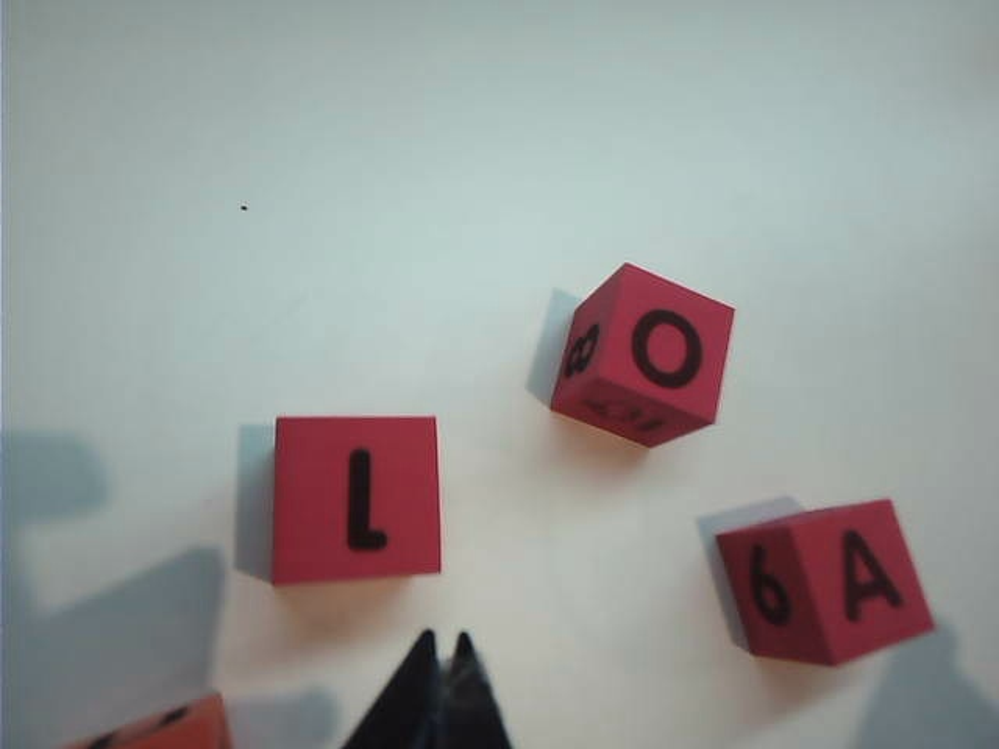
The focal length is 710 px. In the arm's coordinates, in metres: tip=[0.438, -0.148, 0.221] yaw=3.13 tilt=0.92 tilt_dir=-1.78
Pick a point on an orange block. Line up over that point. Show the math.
Orange block: at (192, 718)
Going straight down, the gripper lands at: (355, 662)
Error right in the image ≈ -0.046 m
Error up in the image ≈ -0.016 m
Image right, in the arm's axes = (cos(yaw), sin(yaw)) = (cos(3.13), sin(3.13)) = (-1.000, 0.012)
Image up, in the arm's axes = (-sin(yaw), cos(yaw)) = (-0.012, -1.000)
Move = error right × image right + error up × image up = -0.046 × (-1.000, 0.012) + (-0.016) × (-0.012, -1.000) = (0.046, 0.015) m
Target = tip + move = (0.438, -0.148) + (0.046, 0.015) = (0.484, -0.133) m
Distance to move = √(0.046² + 0.015²) = 0.048 m
Lined up already (within 0.02 m)? 0.048 ≥ 0.02, so no
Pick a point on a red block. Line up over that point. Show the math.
Red block: at (823, 581)
Going straight down, the gripper lands at: (355, 662)
Error right in the image ≈ 0.164 m
Error up in the image ≈ 0.031 m
Image right, in the arm's axes = (cos(yaw), sin(yaw)) = (cos(3.13), sin(3.13)) = (-1.000, 0.012)
Image up, in the arm's axes = (-sin(yaw), cos(yaw)) = (-0.012, -1.000)
Move = error right × image right + error up × image up = 0.164 × (-1.000, 0.012) + 0.031 × (-0.012, -1.000) = (-0.164, -0.029) m
Target = tip + move = (0.438, -0.148) + (-0.164, -0.029) = (0.274, -0.177) m
Distance to move = √((-0.164)² + (-0.029)²) = 0.167 m
Lined up already (within 0.02 m)? 0.167 ≥ 0.02, so no
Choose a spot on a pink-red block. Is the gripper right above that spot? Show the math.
Pink-red block: at (647, 347)
Going straight down, the gripper lands at: (355, 662)
Error right in the image ≈ 0.094 m
Error up in the image ≈ 0.112 m
Image right, in the arm's axes = (cos(yaw), sin(yaw)) = (cos(3.13), sin(3.13)) = (-1.000, 0.012)
Image up, in the arm's axes = (-sin(yaw), cos(yaw)) = (-0.012, -1.000)
Move = error right × image right + error up × image up = 0.094 × (-1.000, 0.012) + 0.112 × (-0.012, -1.000) = (-0.095, -0.111) m
Target = tip + move = (0.438, -0.148) + (-0.095, -0.111) = (0.343, -0.259) m
Distance to move = √((-0.095)² + (-0.111)²) = 0.146 m
Lined up (within 0.02 m)? 0.146 ≥ 0.02, so no
